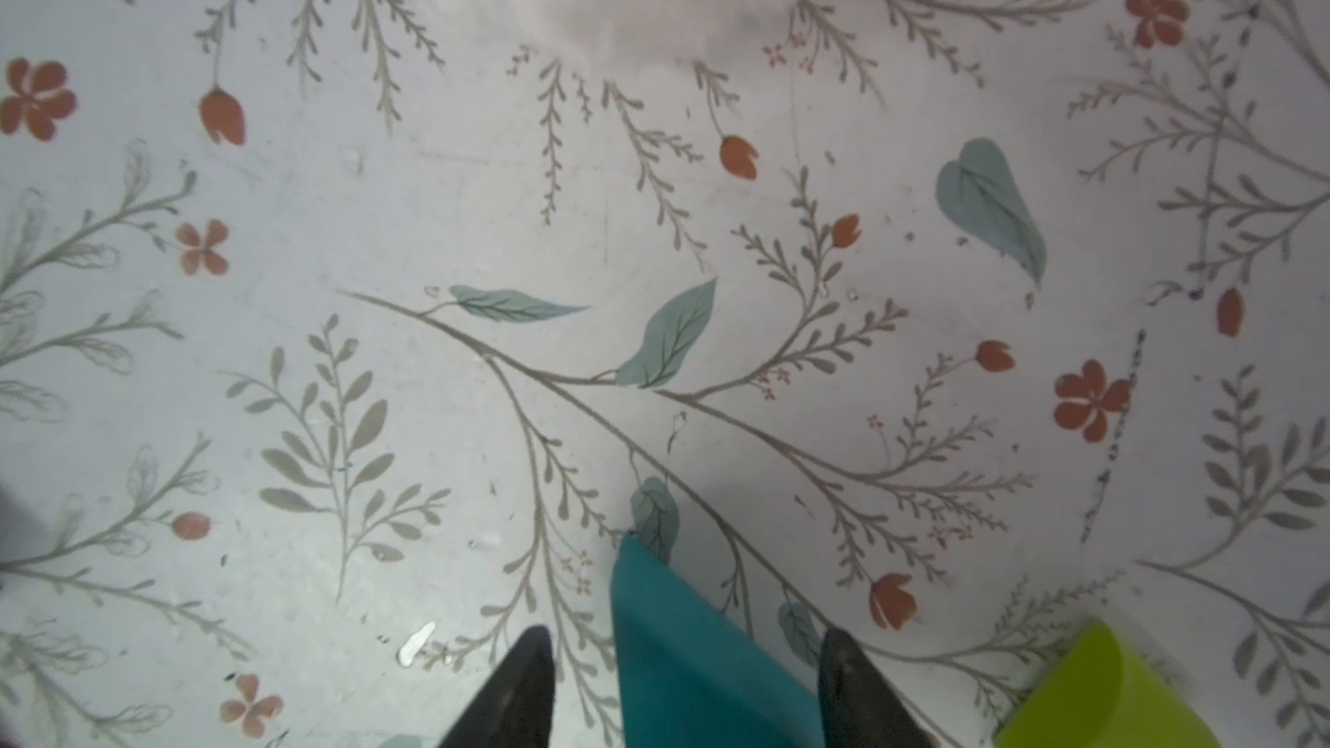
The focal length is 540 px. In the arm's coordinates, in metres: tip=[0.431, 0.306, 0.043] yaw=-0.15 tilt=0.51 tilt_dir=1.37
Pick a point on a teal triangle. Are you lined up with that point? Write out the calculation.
Teal triangle: pixel (696, 718)
Where the gripper would land: (686, 610)
Gap right in the picture: about 0.001 m
Gap up in the picture: about -0.007 m
Picture right, in the arm's axes = (cos(yaw), sin(yaw)) = (cos(-0.15), sin(-0.15)) = (0.989, -0.149)
Picture up, in the arm's axes = (-sin(yaw), cos(yaw)) = (0.149, 0.989)
Move = gap right * picture right + gap up * picture up = 0.001 * (0.989, -0.149) + (-0.007) * (0.149, 0.989) = (0.000, -0.007) m
New position = tip + move = (0.431, 0.306) + (0.000, -0.007) = (0.431, 0.299) m
Distance to move = sqrt(0.000^2 + (-0.007)^2) = 0.007 m
Lined up (within 0.02 m)? 0.007 < 0.02, so yes
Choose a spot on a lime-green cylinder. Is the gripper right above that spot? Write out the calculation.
Lime-green cylinder: pixel (1121, 744)
Where the gripper would land: (686, 610)
Gap right in the picture: about 0.084 m
Gap up in the picture: about -0.019 m
Picture right, in the arm's axes = (cos(yaw), sin(yaw)) = (cos(-0.15), sin(-0.15)) = (0.989, -0.149)
Picture up, in the arm's axes = (-sin(yaw), cos(yaw)) = (0.149, 0.989)
Move = gap right * picture right + gap up * picture up = 0.084 * (0.989, -0.149) + (-0.019) * (0.149, 0.989) = (0.080, -0.031) m
New position = tip + move = (0.431, 0.306) + (0.080, -0.031) = (0.511, 0.275) m
Distance to move = sqrt(0.080^2 + (-0.031)^2) = 0.086 m
Lined up (within 0.02 m)? 0.086 >= 0.02, so no
